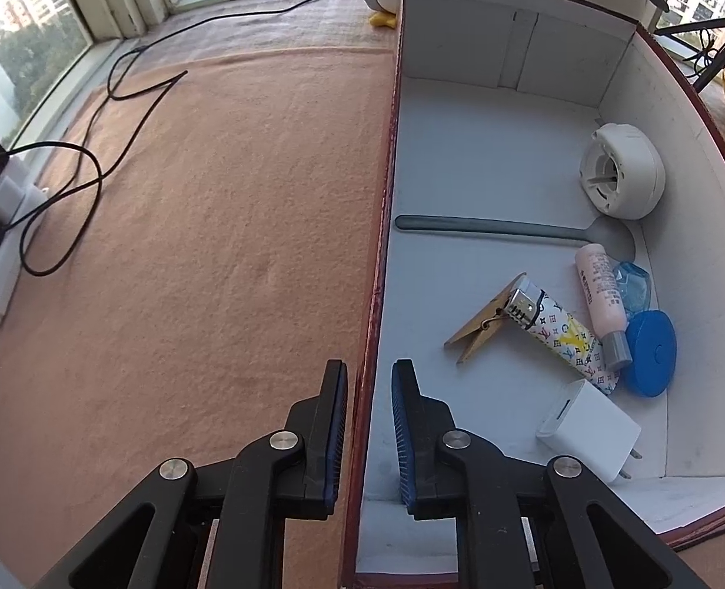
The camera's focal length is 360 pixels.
Determine whether pixel <592, 367> is located at a distance greater than 3 inches from the camera. Answer yes or no.

yes

Please tell me whether pixel <533, 67> or pixel <325, 524> is farther from the camera.

Pixel <533, 67> is the more distant one.

For this image, is the camera closer to pixel <626, 109> or not, when compared with pixel <578, 417>? Answer yes or no.

no

